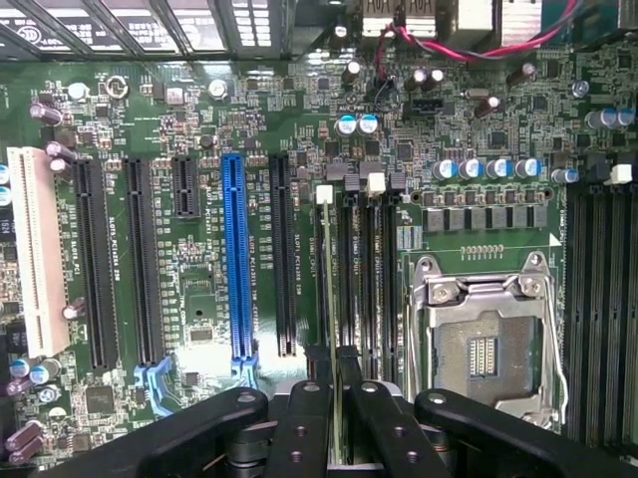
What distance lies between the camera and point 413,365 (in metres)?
0.190

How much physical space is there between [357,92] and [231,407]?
0.468 feet

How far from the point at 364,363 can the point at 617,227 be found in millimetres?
143

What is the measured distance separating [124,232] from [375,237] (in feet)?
0.372

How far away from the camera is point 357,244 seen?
0.601 feet

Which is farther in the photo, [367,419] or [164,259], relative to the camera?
[164,259]

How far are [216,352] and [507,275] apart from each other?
0.473ft

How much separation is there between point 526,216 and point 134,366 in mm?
197

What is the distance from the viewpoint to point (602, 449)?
0.658ft

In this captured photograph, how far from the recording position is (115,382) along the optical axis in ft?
0.589

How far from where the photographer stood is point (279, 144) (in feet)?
0.582

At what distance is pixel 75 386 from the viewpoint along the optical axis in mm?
178

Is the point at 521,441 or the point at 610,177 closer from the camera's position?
the point at 521,441

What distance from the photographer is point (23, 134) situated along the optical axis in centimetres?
16.7

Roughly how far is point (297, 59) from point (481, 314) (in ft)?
0.484

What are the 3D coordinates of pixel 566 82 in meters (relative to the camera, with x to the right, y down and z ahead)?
(0.120, -0.078, 0.188)

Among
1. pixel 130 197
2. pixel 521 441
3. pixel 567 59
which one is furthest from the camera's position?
pixel 567 59

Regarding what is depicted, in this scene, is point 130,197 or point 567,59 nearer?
point 130,197

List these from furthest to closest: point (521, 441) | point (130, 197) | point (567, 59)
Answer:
point (567, 59) → point (130, 197) → point (521, 441)

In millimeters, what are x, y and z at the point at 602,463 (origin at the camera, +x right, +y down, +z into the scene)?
(54, 42, 74)

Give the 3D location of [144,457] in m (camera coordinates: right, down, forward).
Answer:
(-0.033, 0.041, 0.075)

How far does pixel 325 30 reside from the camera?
17.0cm

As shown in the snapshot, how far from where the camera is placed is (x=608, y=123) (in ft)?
0.602
